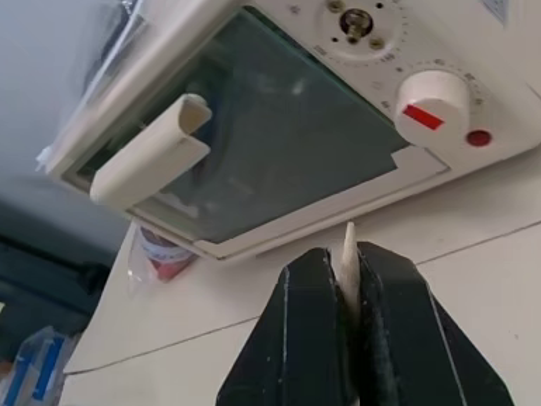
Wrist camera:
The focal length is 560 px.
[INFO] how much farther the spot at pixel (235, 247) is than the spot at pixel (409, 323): 414 mm
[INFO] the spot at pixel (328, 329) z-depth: 69 mm
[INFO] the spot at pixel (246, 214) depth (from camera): 431 mm
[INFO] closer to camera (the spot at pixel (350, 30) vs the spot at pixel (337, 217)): The spot at pixel (350, 30)
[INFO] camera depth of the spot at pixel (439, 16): 242 mm
